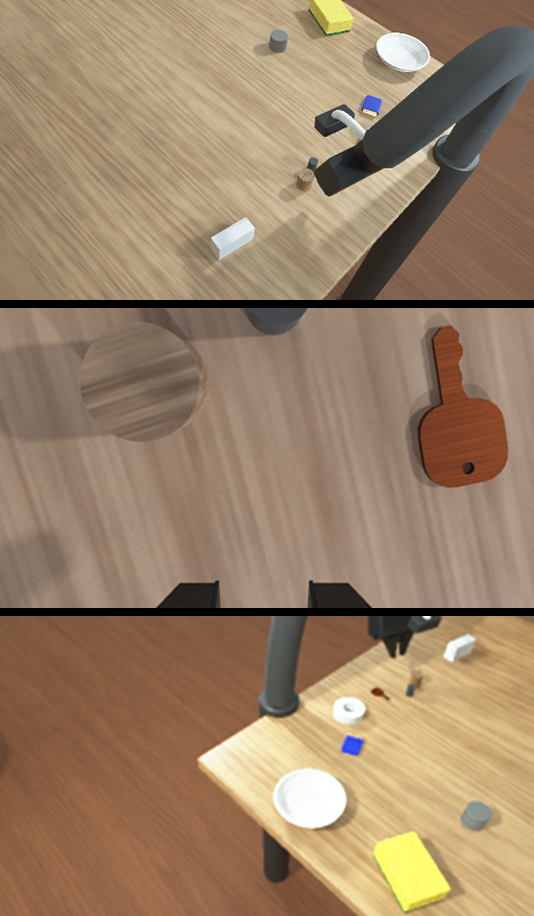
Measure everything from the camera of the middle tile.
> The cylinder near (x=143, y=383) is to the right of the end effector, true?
No.
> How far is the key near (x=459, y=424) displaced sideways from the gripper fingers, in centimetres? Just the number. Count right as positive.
6.0
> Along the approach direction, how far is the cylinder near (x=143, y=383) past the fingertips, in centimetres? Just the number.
4.0
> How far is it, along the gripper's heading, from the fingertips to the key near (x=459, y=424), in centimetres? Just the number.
6.5
